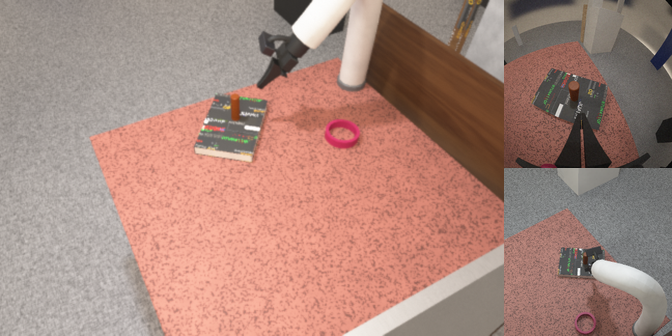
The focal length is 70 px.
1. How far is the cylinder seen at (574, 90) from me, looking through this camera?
149 millimeters
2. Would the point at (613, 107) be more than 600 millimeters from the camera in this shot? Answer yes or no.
no
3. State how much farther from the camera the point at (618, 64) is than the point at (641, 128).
601 millimeters
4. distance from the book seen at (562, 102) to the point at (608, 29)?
1394 millimeters
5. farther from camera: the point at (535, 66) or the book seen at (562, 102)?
the point at (535, 66)
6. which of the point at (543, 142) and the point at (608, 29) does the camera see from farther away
the point at (608, 29)
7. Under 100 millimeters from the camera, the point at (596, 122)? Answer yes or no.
no
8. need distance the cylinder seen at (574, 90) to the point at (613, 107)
177 millimeters
